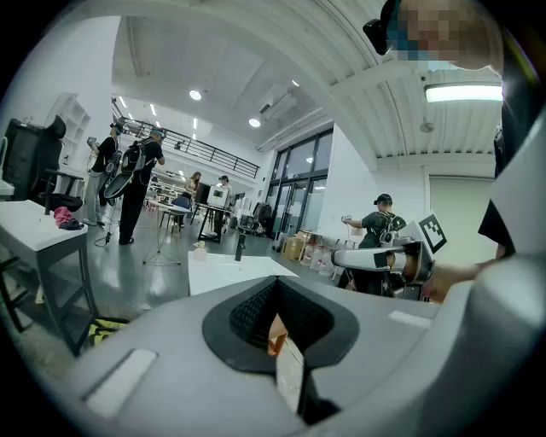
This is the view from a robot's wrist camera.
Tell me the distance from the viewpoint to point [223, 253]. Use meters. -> The camera is 2.149 m from point [223, 253].
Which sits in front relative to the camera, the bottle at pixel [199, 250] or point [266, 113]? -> Should be the bottle at pixel [199, 250].
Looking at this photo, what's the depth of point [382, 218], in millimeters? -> Looks like 1373 mm.
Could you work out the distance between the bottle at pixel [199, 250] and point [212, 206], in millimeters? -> I get 2088 mm.
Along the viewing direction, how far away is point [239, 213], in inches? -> I'd estimate 240.7 in.
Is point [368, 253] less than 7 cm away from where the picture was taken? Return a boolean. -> False
